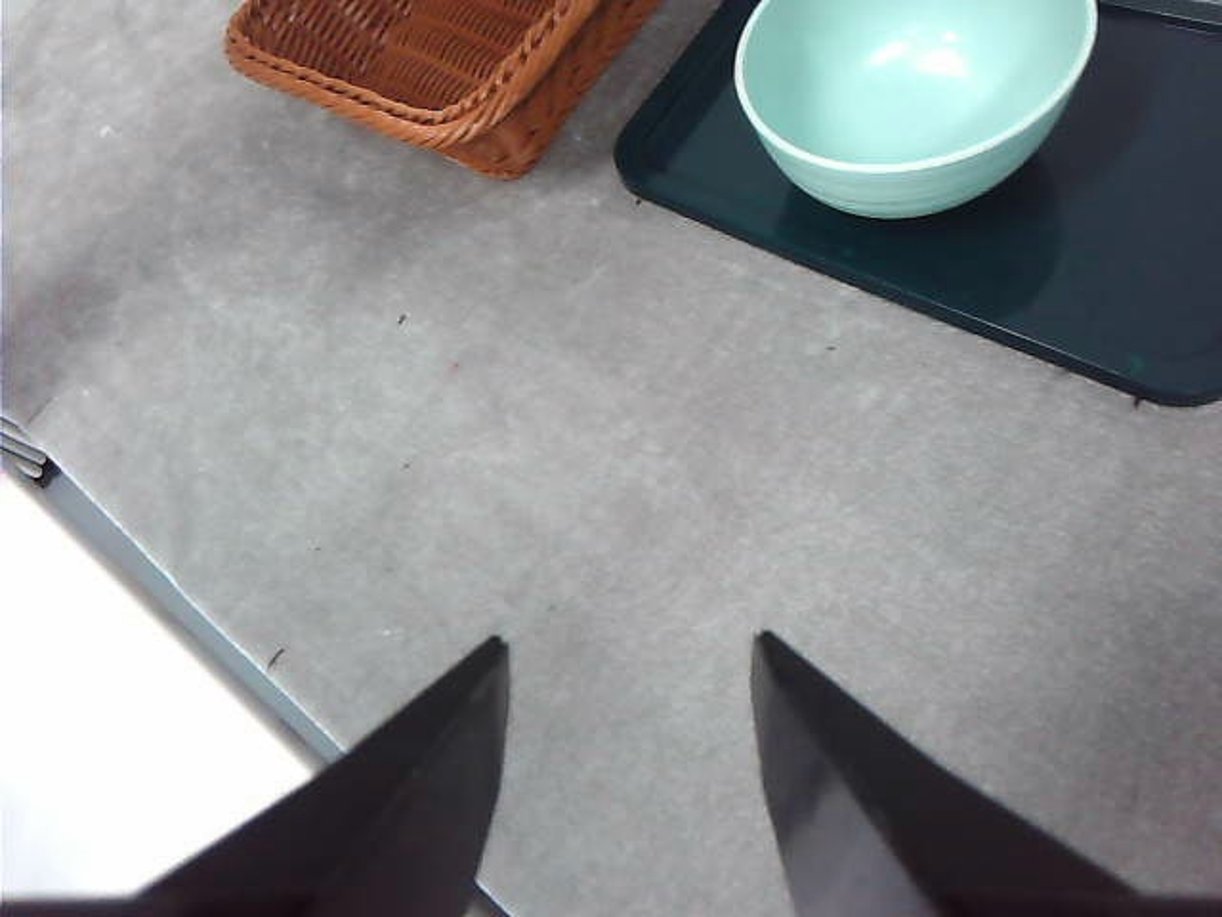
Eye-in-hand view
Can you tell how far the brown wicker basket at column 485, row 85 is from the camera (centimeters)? 35.4 cm
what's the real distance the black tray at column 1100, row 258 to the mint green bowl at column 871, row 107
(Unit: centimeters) 11.3 cm
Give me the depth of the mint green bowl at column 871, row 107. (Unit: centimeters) 36.0 cm
